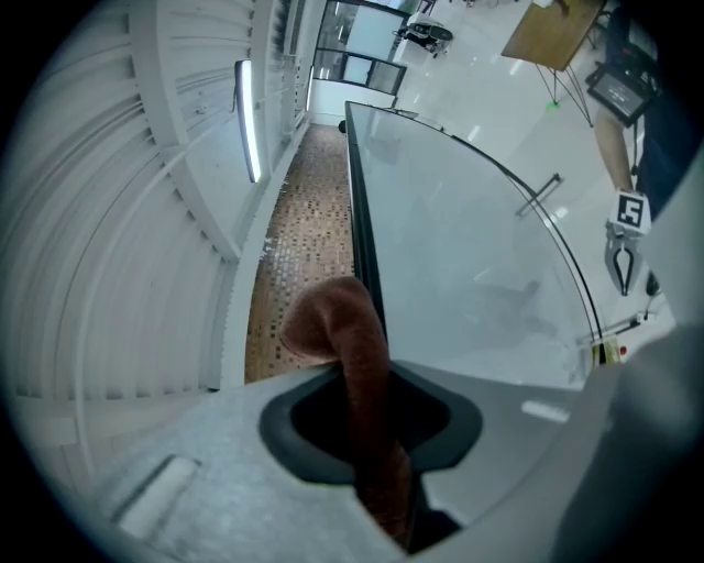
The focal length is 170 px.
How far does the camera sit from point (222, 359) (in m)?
1.07

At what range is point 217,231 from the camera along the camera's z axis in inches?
44.53

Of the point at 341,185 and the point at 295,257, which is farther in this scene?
the point at 341,185

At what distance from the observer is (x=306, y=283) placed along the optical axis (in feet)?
4.84

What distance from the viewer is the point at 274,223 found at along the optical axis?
163.8 centimetres

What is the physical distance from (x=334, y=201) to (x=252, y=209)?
1027 millimetres

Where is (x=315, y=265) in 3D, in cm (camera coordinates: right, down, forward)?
(-41.7, -15.0, 157.7)

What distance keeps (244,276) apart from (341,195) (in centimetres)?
162.7

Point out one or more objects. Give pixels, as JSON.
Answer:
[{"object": "cloth", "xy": [347, 341]}]

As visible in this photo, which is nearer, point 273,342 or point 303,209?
point 273,342

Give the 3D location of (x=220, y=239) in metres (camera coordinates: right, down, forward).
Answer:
(-1.217, -0.371, 1.203)

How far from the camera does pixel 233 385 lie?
3.350ft

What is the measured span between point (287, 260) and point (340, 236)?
64.0 cm

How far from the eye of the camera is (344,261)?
1.71m

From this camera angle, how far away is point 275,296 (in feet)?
4.42

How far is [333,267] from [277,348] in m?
0.90

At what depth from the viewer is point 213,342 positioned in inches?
45.07
